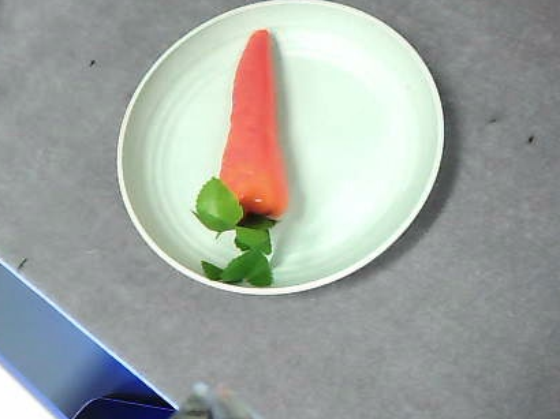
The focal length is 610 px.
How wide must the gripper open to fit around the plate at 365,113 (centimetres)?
That'd be about 19.8 centimetres.
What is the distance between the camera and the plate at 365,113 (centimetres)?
The depth is 39.1 centimetres.
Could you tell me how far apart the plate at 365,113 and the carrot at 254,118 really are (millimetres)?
Roughly 74 millimetres.
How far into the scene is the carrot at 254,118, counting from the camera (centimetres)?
Roughly 37.3 centimetres from the viewpoint.
